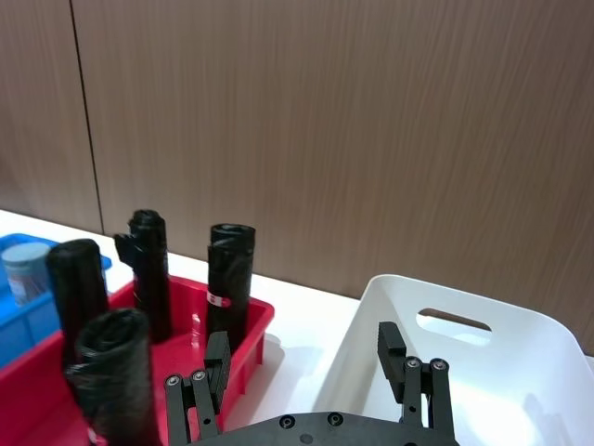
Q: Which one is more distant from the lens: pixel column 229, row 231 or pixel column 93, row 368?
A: Pixel column 229, row 231, I'd say.
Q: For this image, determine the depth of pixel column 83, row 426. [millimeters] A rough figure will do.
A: Pixel column 83, row 426 sits about 331 millimeters away.
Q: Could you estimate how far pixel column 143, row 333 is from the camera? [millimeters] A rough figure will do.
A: Close to 226 millimeters.
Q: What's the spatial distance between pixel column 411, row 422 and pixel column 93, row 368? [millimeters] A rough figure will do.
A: I get 174 millimeters.
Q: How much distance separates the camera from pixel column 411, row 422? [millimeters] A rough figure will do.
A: I'd estimate 117 millimeters.
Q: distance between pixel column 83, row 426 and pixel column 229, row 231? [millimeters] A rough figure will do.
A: Estimated: 222 millimeters.
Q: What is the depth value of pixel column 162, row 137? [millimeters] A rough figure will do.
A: Roughly 571 millimeters from the viewpoint.
